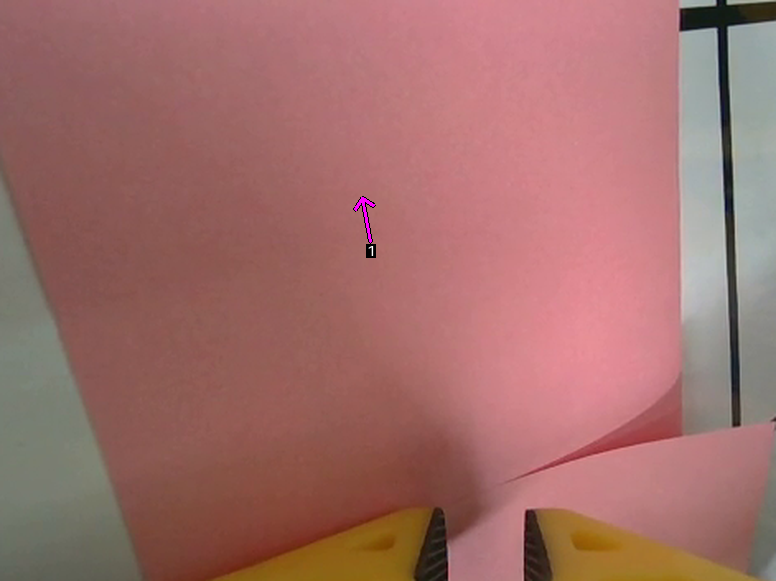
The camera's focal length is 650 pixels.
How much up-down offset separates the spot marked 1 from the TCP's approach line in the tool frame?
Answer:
Roughly 48 mm up.
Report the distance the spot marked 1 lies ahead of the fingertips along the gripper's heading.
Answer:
Around 8 mm forward.
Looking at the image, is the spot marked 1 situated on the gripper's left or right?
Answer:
Left!
